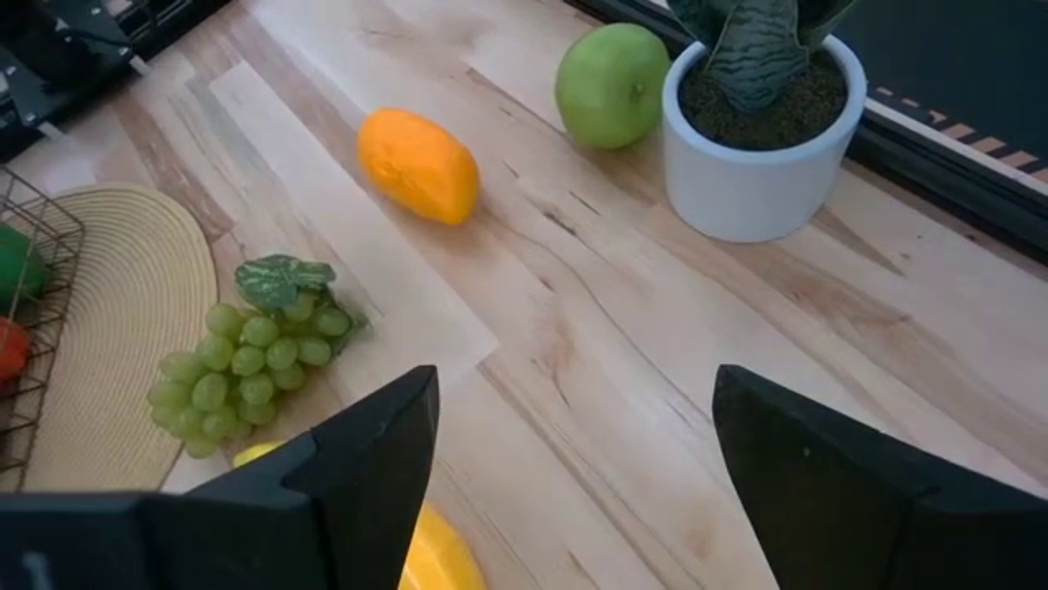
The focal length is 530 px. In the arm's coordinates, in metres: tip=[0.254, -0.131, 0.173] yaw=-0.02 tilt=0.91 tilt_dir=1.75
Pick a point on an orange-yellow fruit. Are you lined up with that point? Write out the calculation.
Orange-yellow fruit: pixel (416, 163)
Going straight down, the gripper lands at: (645, 515)
Gap right in the picture: about -0.113 m
Gap up in the picture: about 0.200 m
Picture right, in the arm's axes = (cos(yaw), sin(yaw)) = (cos(-0.02), sin(-0.02)) = (1.000, -0.020)
Picture up, in the arm's axes = (-sin(yaw), cos(yaw)) = (0.020, 1.000)
Move = gap right * picture right + gap up * picture up = -0.113 * (1.000, -0.020) + 0.200 * (0.020, 1.000) = (-0.109, 0.202) m
Goal = tip + move = (0.254, -0.131) + (-0.109, 0.202) = (0.145, 0.071) m
Distance to move = sqrt((-0.109)^2 + 0.202^2) = 0.230 m
Lined up (within 0.02 m)? 0.230 >= 0.02, so no
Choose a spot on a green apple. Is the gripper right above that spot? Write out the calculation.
Green apple: pixel (613, 68)
Going straight down, the gripper lands at: (645, 515)
Gap right in the picture: about 0.012 m (as if seen from straight overhead; perspective puts the point's pixel left of the landing spot)
Gap up in the picture: about 0.231 m
Picture right, in the arm's axes = (cos(yaw), sin(yaw)) = (cos(-0.02), sin(-0.02)) = (1.000, -0.020)
Picture up, in the arm's axes = (-sin(yaw), cos(yaw)) = (0.020, 1.000)
Move = gap right * picture right + gap up * picture up = 0.012 * (1.000, -0.020) + 0.231 * (0.020, 1.000) = (0.017, 0.231) m
Goal = tip + move = (0.254, -0.131) + (0.017, 0.231) = (0.271, 0.100) m
Distance to move = sqrt(0.017^2 + 0.231^2) = 0.232 m
Lined up (within 0.02 m)? 0.232 >= 0.02, so no
